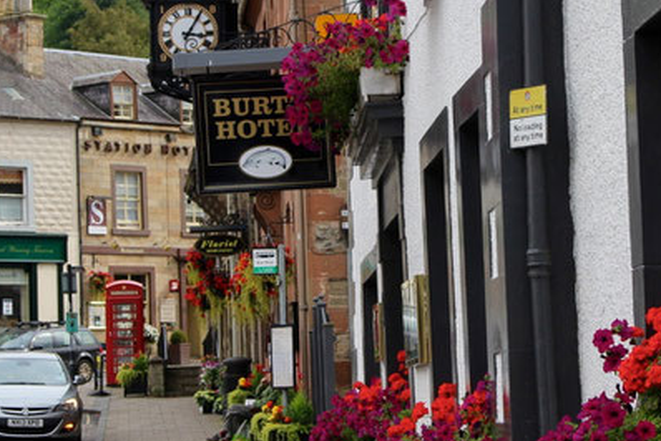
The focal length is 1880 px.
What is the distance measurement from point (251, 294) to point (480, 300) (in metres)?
19.4

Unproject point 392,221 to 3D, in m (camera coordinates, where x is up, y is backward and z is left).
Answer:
(-0.01, -15.18, -0.50)

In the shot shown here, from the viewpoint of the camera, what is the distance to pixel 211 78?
18.7 meters

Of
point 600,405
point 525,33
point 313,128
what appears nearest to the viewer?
point 600,405

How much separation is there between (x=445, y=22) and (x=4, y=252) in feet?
150

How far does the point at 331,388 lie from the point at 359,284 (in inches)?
85.2

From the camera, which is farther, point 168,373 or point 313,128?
point 168,373

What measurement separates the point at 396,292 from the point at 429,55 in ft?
12.0

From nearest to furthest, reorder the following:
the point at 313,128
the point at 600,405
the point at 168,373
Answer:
the point at 600,405 < the point at 313,128 < the point at 168,373

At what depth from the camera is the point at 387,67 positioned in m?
13.8

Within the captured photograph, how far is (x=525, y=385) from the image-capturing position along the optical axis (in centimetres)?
861

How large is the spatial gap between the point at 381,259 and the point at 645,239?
8.85 m

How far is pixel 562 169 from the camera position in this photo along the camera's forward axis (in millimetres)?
8415

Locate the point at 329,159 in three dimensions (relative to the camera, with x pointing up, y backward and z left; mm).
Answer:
(594, -18382, 8)

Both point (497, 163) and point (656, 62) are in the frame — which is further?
point (497, 163)

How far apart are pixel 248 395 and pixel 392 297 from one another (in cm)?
1378

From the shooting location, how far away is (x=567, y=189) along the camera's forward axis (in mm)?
8440

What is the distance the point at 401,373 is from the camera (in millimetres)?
14437

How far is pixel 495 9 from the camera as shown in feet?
28.0

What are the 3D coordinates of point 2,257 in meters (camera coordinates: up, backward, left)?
(-1.10, -56.04, 9.69)

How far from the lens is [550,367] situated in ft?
27.4

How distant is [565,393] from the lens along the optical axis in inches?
330

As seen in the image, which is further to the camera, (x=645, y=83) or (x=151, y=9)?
(x=151, y=9)
